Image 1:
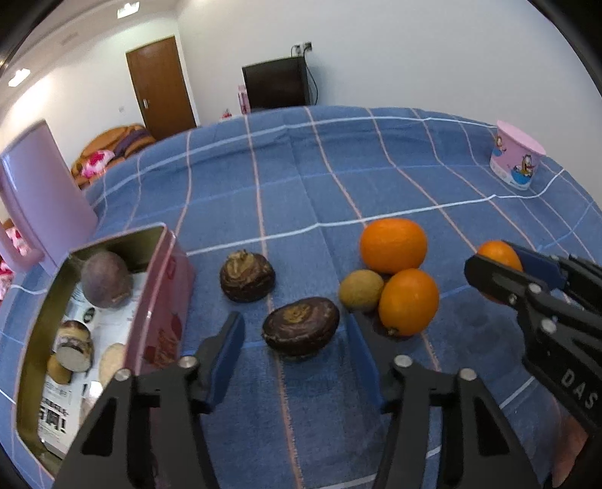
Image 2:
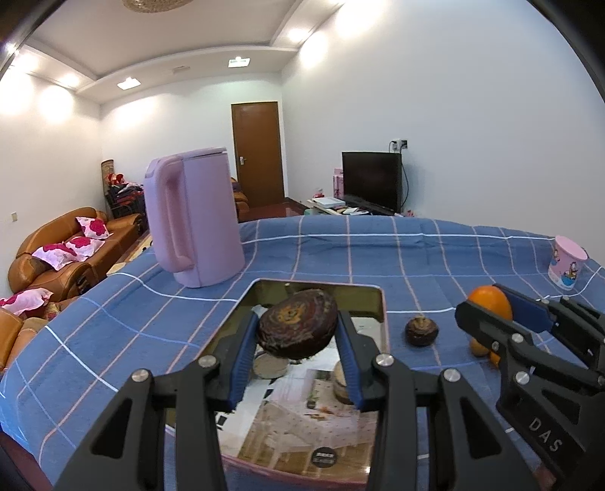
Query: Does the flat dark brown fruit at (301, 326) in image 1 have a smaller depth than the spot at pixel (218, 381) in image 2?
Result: no
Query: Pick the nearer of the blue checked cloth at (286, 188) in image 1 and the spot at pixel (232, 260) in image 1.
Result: the spot at pixel (232, 260) in image 1
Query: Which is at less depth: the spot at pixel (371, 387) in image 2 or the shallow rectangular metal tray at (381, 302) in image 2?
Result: the spot at pixel (371, 387) in image 2
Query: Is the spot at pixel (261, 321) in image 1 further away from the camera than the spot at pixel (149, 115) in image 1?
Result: no
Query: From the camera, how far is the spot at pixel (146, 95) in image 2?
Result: 2.776 meters
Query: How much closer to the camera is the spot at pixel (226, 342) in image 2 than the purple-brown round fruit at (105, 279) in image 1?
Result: 0.040 meters
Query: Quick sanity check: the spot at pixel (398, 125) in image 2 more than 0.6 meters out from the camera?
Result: yes
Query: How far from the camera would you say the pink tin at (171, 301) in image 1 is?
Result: 0.128 meters
